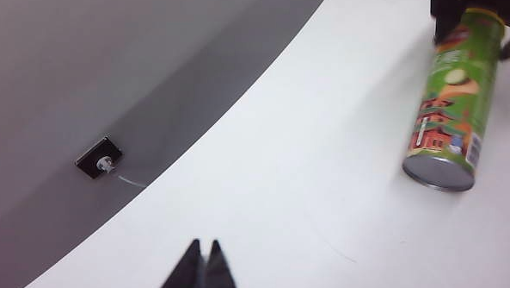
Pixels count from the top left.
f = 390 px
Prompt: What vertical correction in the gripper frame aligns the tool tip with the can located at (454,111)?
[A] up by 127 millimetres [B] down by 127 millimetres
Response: B

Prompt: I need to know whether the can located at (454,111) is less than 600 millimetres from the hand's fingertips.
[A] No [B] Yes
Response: B

